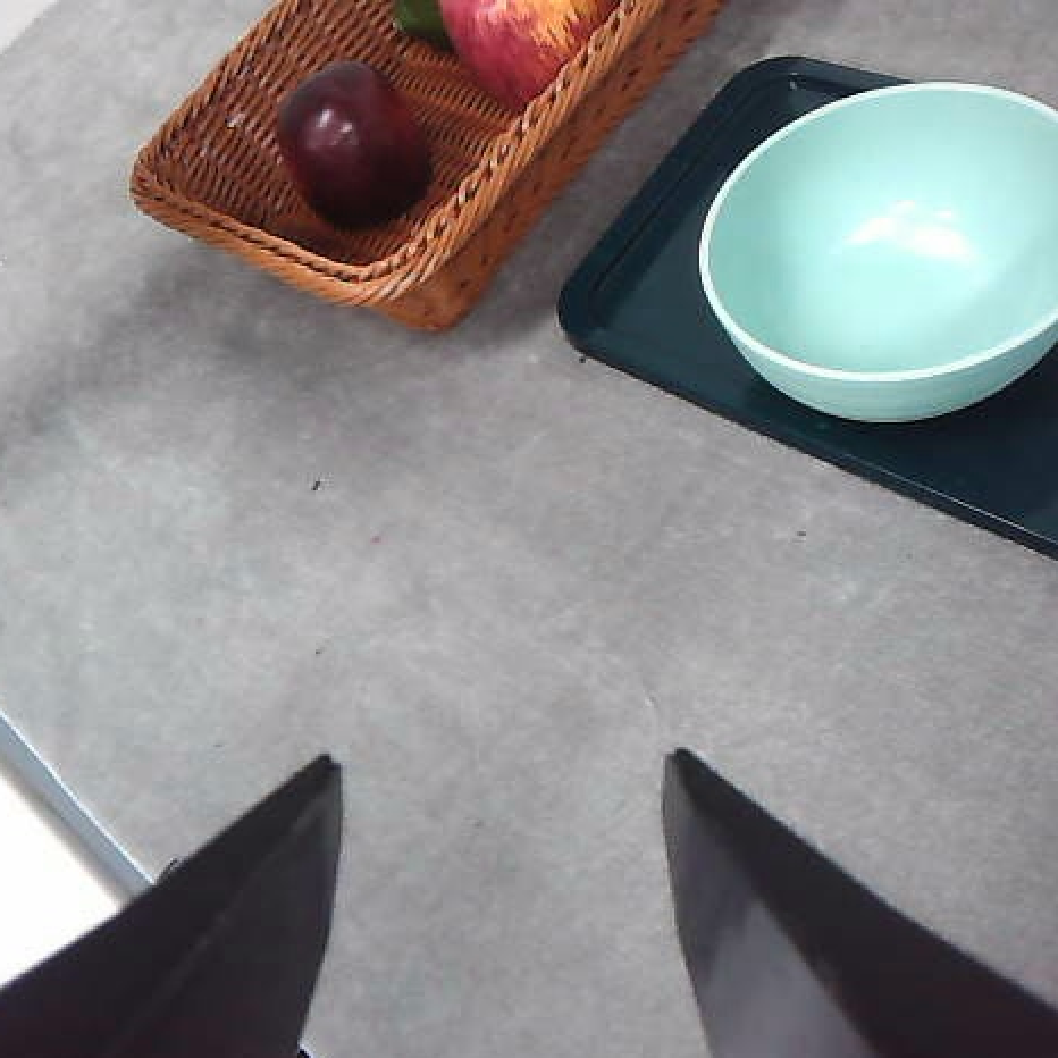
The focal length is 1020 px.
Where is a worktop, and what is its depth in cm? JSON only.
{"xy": [502, 591], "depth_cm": 37.2}
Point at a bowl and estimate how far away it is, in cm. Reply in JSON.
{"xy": [907, 248], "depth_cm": 37.1}
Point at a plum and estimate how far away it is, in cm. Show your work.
Location: (353, 141)
Edge pixels: (295, 183), (410, 110)
Span in pixels = sqrt((410 - 295)^2 + (183 - 110)^2) = 136 px
Real span ≈ 6.0 cm
Distance = focal length * real span / span in pixels = 1020 * 6.0 / 136 = 45.0 cm
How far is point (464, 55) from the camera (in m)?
0.450
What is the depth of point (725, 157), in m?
0.435
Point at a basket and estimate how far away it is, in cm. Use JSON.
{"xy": [432, 262], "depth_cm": 37.9}
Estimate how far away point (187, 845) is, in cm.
36.6
